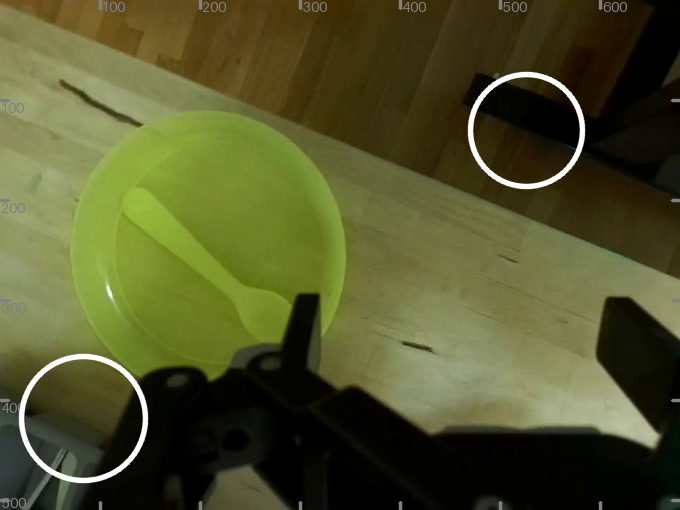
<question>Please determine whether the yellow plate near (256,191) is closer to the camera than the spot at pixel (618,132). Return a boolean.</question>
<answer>True</answer>
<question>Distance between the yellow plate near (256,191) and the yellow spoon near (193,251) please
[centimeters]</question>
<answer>5.8</answer>
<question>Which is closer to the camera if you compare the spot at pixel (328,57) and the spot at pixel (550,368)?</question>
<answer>spot at pixel (550,368)</answer>
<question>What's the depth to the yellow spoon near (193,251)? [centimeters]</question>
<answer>35.2</answer>
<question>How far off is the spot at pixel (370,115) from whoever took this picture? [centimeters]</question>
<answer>123.3</answer>
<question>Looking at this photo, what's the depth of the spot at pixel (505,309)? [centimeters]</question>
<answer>33.1</answer>
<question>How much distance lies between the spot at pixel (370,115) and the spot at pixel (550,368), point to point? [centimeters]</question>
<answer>99.3</answer>
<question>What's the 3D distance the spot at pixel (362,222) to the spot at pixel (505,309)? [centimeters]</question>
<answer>10.9</answer>
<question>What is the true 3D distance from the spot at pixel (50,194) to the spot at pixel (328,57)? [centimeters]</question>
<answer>98.6</answer>
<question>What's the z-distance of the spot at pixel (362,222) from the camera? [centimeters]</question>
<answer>34.2</answer>
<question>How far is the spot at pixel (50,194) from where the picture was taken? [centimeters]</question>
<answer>37.5</answer>
